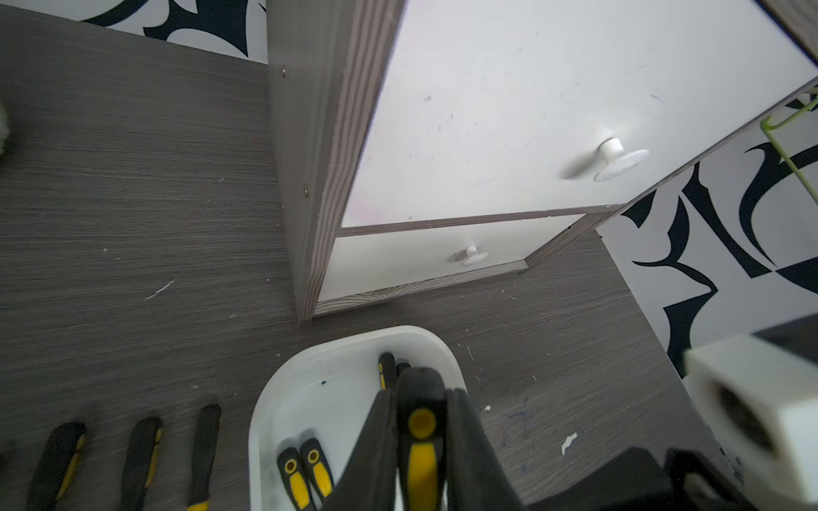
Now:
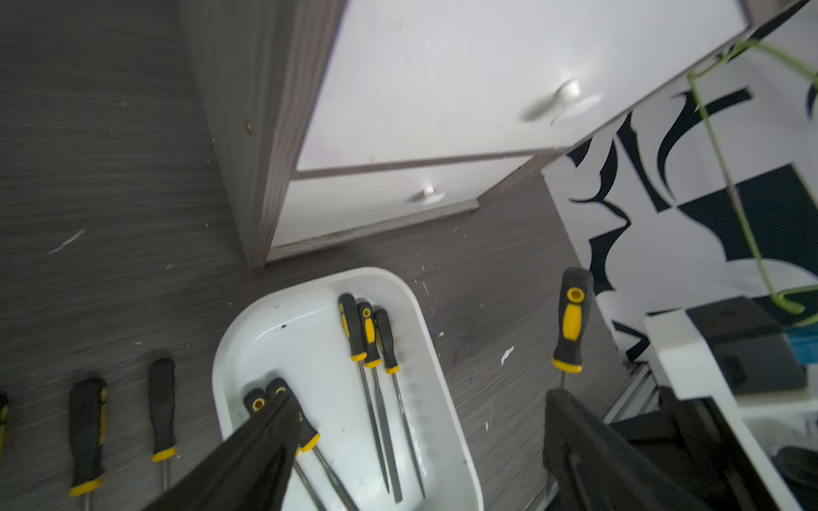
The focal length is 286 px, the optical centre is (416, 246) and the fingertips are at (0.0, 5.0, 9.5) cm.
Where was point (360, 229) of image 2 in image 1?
[403, 287]
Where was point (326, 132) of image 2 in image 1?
[368, 192]
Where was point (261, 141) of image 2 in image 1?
[313, 203]
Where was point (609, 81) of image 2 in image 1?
[658, 135]
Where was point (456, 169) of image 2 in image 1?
[499, 228]
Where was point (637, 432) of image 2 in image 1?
out of view
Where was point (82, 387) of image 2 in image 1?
[142, 425]
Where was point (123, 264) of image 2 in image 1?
[196, 311]
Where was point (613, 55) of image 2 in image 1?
[658, 109]
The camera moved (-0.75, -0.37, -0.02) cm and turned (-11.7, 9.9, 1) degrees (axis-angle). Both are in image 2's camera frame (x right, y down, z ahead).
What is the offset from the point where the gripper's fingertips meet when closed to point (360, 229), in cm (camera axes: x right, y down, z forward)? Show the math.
Same point in image 1: (403, 287)
Lens distortion: small
Without the rotation = (403, 287) rotated by (11.7, -9.9, -1) degrees = (353, 229)
Parallax in x = 353 - 360 = -7 px, too small to triangulate
Estimated depth ≈ 31.0 cm
Right of the camera = (x - centre x) * depth / focal length = (360 - 416) * 31.0 / 286 = -6.1 cm
Down from the camera = (y - centre y) * depth / focal length = (229 - 246) * 31.0 / 286 = -1.8 cm
Offset = (right, down, depth) - fingertips = (-6.1, -1.8, 31.0) - (0.0, 5.0, 9.5) = (-6.1, -6.8, 21.5) cm
Between the fingers? no
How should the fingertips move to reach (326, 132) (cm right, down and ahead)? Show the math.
Same point in image 1: (368, 192)
Lens distortion: small
Without the rotation = (368, 192) rotated by (11.7, -9.9, -1) degrees = (308, 125)
Parallax in x = 308 - 326 = -18 px
Pixels from centre = 308 - 416 = -108 px
Depth = (focal length * move right - pixels from centre * move ahead) / parallax = (286 * (-0.75) - (-108) * (-0.02)) / (-18) = (-214.5 - 2.16) / (-18) = -216.66 / (-18) = 12.0 cm
Right of the camera ≈ -3.8 cm
Down from the camera ≈ -4.5 cm
Offset = (right, down, depth) - fingertips = (-3.8, -4.5, 12.0) - (0.0, 5.0, 9.5) = (-3.8, -9.5, 2.5) cm
Between the fingers? no
